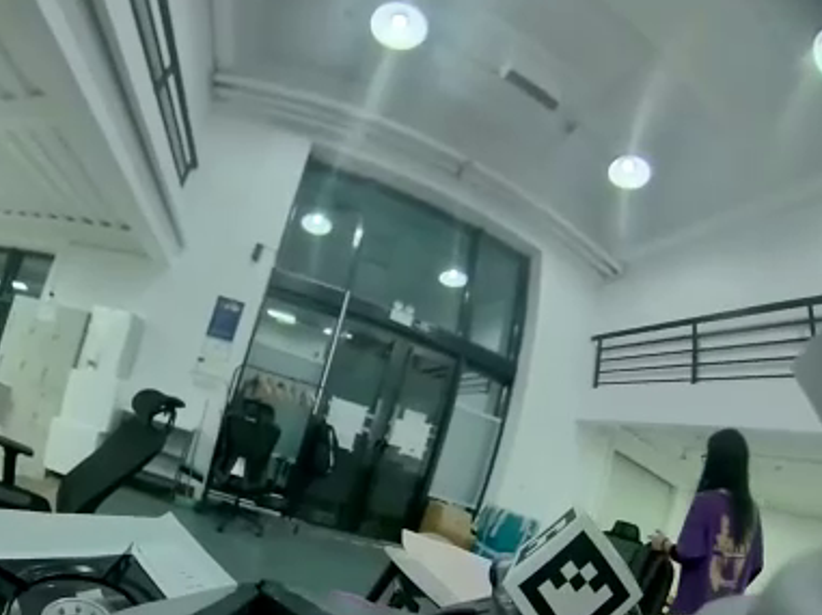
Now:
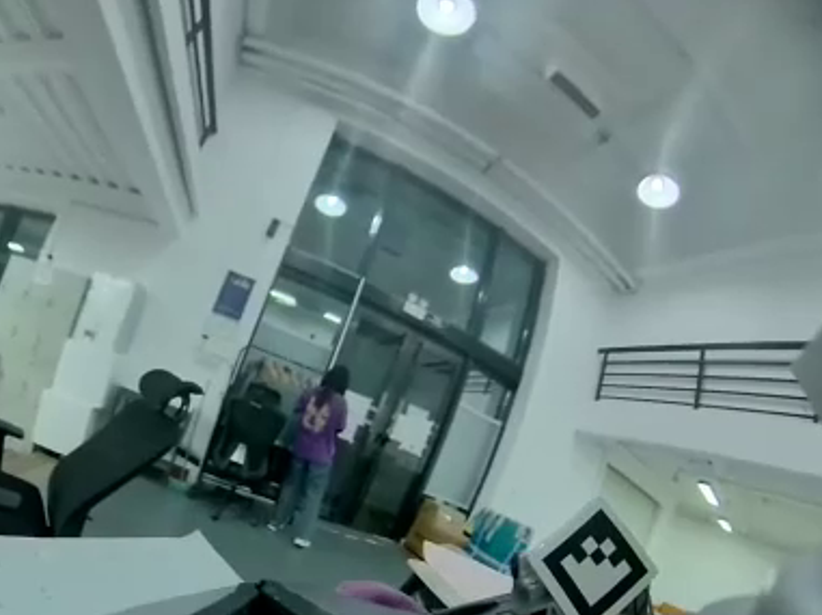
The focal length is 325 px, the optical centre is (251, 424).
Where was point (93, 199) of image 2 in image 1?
[88, 238]
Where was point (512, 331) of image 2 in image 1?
[503, 328]
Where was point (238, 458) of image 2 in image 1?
[238, 471]
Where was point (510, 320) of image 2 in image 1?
[500, 318]
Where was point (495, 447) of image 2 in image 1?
[496, 444]
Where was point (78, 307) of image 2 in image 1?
[81, 339]
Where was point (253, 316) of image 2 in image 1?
[245, 336]
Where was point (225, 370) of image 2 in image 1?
[222, 389]
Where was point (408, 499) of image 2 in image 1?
[414, 502]
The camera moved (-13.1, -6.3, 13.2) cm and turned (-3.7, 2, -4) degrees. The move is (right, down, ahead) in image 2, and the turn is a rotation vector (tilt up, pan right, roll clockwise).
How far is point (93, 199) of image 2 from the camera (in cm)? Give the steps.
Same point in image 1: (88, 238)
Lens distortion: too large to triangulate
Depth ≈ 281.4 cm
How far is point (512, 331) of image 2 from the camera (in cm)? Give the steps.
Same point in image 1: (503, 328)
Lens distortion: too large to triangulate
Depth ≈ 365.9 cm
